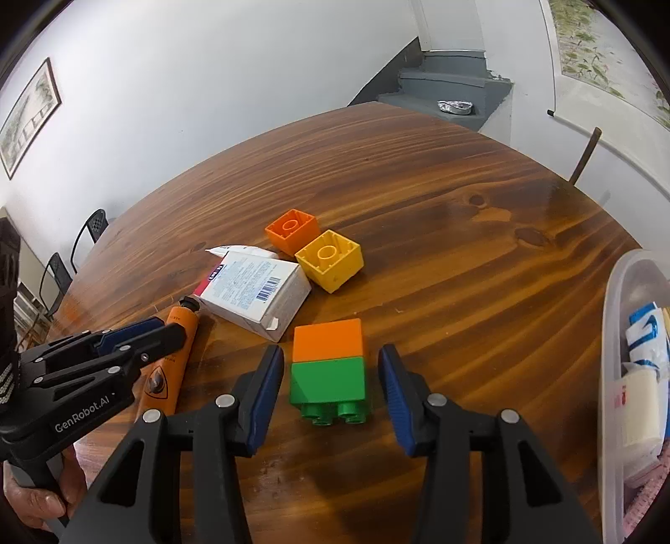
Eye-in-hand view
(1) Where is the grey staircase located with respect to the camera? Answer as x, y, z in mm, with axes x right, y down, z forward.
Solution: (639, -1222, 1045)
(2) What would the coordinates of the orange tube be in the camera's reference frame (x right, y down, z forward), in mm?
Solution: (-111, 67, 134)
